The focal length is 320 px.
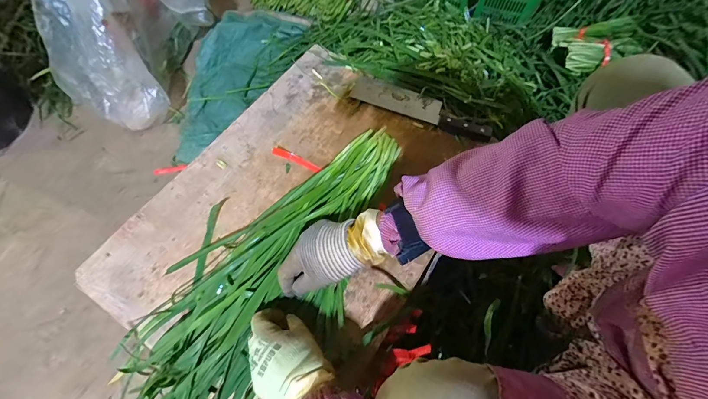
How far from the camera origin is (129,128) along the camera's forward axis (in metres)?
0.924

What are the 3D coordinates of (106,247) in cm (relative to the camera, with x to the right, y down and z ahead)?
(-37.8, 7.3, 48.8)

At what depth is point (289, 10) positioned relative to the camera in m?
1.133

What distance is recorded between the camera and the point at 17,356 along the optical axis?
0.695m

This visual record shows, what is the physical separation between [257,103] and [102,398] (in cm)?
69.2

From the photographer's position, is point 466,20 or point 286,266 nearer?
point 286,266

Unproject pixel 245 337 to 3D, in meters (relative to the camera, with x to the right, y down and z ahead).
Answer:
(-0.142, 0.179, 0.416)

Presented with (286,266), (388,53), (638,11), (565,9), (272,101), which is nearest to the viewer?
(286,266)

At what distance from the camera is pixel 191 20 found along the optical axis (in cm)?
91.4

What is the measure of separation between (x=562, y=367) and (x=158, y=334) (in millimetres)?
559

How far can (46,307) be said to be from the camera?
0.731 meters

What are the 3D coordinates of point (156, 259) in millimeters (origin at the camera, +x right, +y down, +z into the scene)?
(-300, 91, 485)

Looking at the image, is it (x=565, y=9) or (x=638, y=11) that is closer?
(x=638, y=11)

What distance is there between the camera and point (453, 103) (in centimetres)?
68.8

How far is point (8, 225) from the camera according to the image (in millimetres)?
803

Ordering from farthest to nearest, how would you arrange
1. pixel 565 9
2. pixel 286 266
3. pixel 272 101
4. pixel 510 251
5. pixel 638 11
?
pixel 565 9 > pixel 638 11 > pixel 272 101 > pixel 286 266 > pixel 510 251

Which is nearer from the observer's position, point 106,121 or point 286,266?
point 286,266

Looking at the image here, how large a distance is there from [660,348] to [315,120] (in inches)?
21.83

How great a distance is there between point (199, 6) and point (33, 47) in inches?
21.95

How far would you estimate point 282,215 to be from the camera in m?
0.481

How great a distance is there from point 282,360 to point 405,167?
362 millimetres

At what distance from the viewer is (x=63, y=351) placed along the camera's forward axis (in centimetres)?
71.0

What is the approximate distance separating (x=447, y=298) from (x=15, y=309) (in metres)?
0.954
